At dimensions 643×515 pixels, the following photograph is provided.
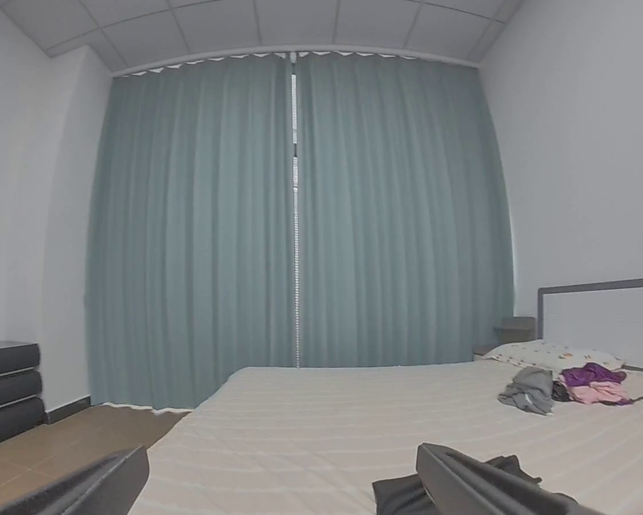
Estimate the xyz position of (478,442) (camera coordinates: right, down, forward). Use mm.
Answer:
(406, 437, 611)

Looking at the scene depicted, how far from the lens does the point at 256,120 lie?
219.0cm

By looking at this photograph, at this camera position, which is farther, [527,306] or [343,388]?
[527,306]

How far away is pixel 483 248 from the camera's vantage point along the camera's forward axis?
2172mm

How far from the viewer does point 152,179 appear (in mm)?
2052

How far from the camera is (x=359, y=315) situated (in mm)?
1999

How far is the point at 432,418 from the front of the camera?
80.3 centimetres

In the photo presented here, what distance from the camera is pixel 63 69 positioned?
1.71m

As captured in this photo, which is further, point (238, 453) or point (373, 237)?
point (373, 237)

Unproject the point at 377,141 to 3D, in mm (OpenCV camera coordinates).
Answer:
(430, -879, 2234)

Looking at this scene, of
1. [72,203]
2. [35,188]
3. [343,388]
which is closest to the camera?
[343,388]

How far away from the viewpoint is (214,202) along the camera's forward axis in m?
2.05

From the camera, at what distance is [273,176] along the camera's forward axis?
211.7 centimetres

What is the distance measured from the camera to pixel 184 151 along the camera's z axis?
2.11 meters

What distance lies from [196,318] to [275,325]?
551 millimetres

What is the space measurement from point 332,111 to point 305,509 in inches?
95.54

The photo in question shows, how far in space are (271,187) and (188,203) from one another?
61.1 cm

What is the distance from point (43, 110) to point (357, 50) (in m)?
2.58

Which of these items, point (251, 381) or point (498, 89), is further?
point (498, 89)

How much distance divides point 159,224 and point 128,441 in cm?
148.1

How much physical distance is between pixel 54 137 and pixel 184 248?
1.30 meters

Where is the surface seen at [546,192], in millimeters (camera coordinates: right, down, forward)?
(1541, -489, 1811)

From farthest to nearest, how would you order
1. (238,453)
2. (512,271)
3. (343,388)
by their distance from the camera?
(512,271), (343,388), (238,453)
